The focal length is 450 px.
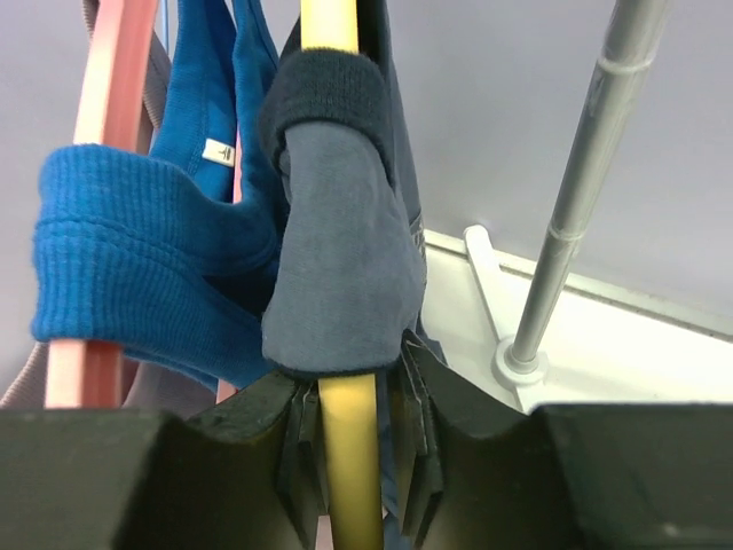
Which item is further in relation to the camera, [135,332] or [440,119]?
[440,119]

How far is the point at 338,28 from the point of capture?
4.03 inches

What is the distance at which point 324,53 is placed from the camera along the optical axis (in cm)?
9.9

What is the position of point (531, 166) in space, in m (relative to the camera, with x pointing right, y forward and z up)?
(0.178, 0.476, 0.113)

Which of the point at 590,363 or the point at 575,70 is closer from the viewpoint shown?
the point at 575,70

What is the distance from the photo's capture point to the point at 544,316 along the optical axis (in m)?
0.38

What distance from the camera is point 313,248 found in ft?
0.31

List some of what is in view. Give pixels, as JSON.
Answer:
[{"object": "yellow hanger", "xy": [346, 487]}, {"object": "pink hanger", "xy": [109, 69]}]

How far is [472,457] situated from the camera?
4.6cm

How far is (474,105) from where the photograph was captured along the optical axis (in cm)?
44.6

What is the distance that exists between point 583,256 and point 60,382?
56.7 centimetres

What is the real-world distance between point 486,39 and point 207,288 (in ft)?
1.20

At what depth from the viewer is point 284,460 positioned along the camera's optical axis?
6.6 cm

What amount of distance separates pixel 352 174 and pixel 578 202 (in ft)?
0.68

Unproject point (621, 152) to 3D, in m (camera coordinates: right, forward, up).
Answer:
(0.240, 0.417, 0.112)

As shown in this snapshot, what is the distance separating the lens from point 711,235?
1.460 ft

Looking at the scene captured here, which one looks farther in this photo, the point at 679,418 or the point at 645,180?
the point at 645,180

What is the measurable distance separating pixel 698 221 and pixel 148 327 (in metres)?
0.51
